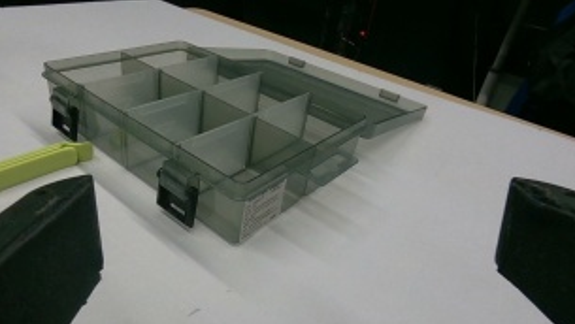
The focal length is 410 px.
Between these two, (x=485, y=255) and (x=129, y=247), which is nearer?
(x=129, y=247)

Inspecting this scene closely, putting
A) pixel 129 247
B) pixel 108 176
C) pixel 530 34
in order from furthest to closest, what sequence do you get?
pixel 530 34
pixel 108 176
pixel 129 247

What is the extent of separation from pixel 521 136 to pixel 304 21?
1540 millimetres

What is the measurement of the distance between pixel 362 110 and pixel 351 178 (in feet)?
0.392

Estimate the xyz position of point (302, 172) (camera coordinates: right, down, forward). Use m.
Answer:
(0.008, 0.006, 0.224)

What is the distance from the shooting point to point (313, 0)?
1776 millimetres

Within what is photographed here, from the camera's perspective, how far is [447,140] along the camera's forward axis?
37.2 centimetres

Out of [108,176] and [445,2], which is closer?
[108,176]

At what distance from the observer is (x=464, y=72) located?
1986 mm

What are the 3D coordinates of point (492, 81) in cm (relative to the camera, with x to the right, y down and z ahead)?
(73.1, -28.6, 150.5)

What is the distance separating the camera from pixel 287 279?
0.663ft

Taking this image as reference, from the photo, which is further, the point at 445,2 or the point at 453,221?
the point at 445,2

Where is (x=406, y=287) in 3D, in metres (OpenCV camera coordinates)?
(0.060, 0.064, 0.211)

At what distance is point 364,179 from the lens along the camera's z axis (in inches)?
11.56

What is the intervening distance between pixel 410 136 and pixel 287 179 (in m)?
0.182

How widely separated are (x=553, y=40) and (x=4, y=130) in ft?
3.108

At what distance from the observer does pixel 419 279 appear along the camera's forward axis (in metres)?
0.217

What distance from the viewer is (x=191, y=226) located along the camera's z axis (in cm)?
21.4

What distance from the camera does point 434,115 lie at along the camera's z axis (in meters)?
0.417

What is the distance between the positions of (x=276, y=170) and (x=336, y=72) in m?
0.312

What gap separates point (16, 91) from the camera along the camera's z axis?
0.326m

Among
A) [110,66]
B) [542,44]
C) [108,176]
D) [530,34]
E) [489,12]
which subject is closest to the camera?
[108,176]

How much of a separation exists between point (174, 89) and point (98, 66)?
70 mm
